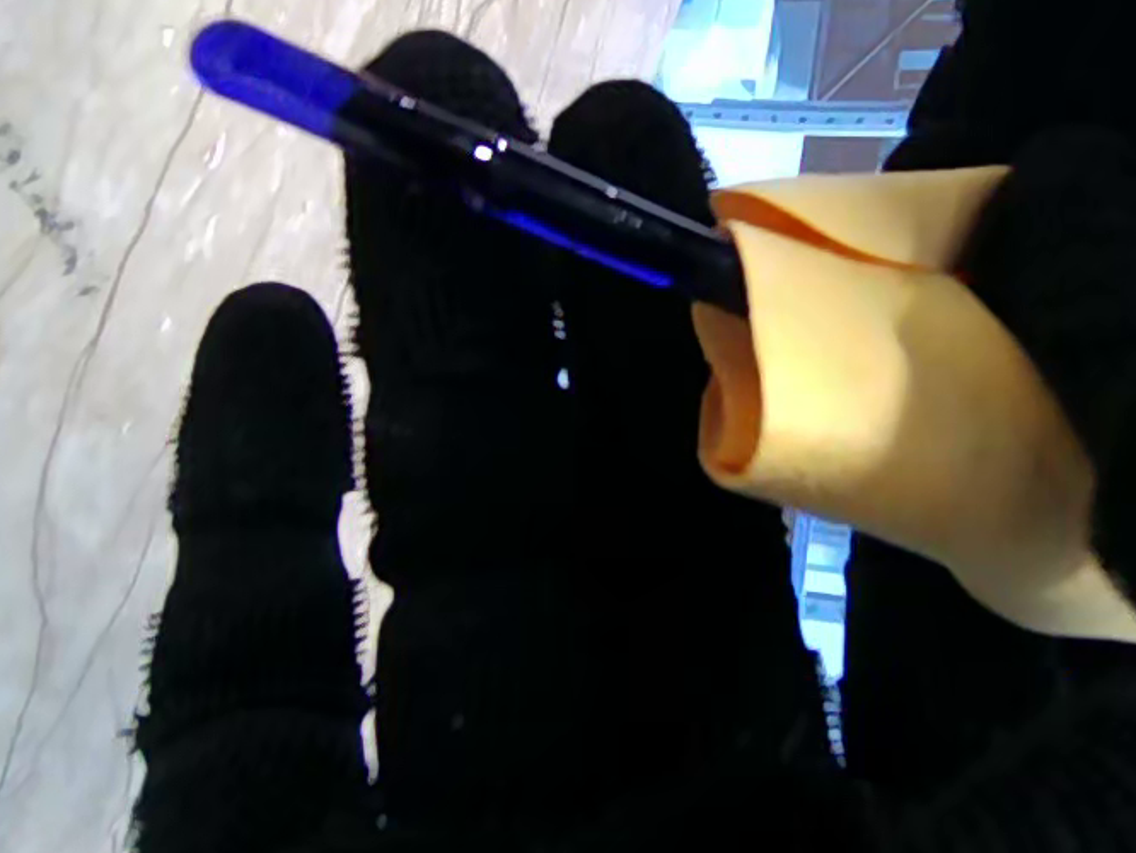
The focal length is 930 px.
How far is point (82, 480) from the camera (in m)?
0.210
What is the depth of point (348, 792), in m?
0.089
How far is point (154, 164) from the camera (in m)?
0.214
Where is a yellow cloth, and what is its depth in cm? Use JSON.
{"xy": [884, 423], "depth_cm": 7.5}
